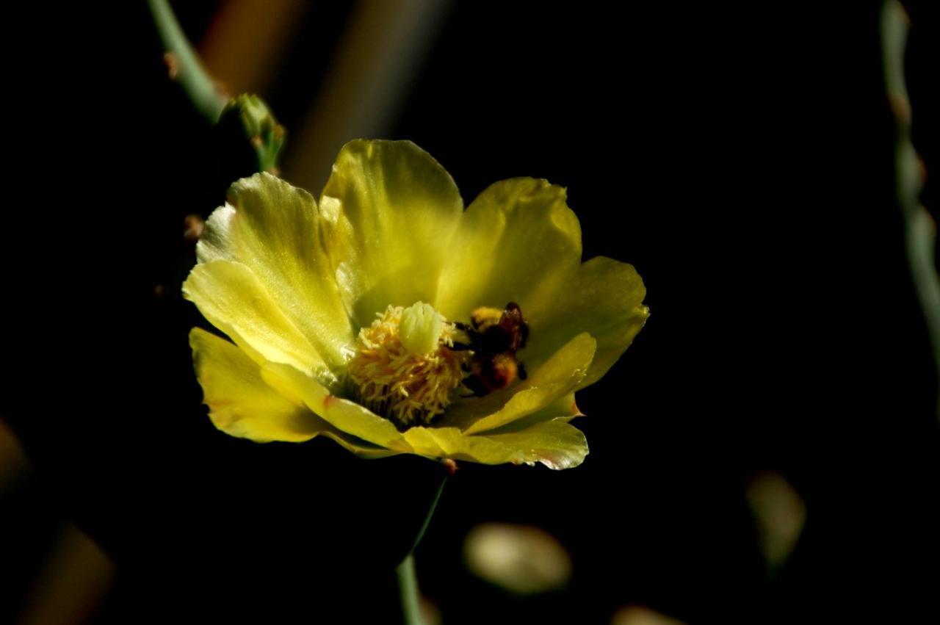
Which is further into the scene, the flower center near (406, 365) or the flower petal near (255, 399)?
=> the flower center
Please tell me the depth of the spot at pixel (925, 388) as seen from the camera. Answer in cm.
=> 21.3 cm
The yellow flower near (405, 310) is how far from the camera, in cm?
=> 19.0 cm
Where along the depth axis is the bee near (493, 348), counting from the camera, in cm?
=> 18.4 cm
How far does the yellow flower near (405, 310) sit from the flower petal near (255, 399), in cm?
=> 3.3 cm
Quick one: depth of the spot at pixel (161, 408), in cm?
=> 18.6 cm
